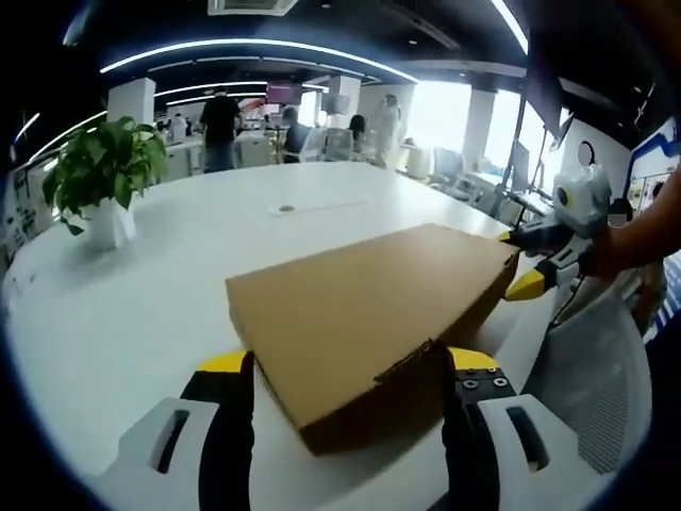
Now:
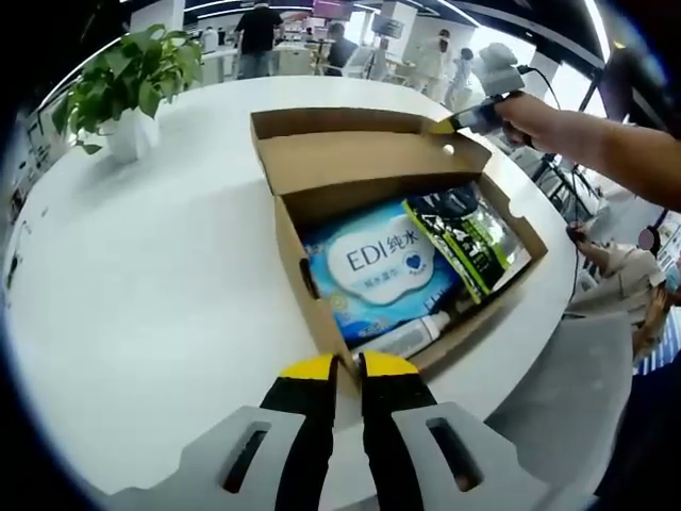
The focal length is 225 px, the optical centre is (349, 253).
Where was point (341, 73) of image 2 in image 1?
[298, 159]
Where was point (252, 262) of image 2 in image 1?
[222, 341]
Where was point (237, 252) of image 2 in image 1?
[209, 333]
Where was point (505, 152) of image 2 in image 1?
[463, 199]
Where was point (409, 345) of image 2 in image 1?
hidden
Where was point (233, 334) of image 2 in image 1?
hidden
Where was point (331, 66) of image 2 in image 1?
[289, 153]
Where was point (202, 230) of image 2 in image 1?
[177, 314]
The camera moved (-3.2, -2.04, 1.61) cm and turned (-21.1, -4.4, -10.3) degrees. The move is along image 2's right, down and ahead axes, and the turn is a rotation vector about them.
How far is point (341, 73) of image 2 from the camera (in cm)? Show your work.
Match in image 1: (298, 159)
Lens distortion: too large to triangulate
Depth ≈ 190.7 cm
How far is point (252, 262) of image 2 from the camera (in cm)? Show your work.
Match in image 1: (222, 341)
Lens distortion: too large to triangulate
Depth ≈ 22.8 cm
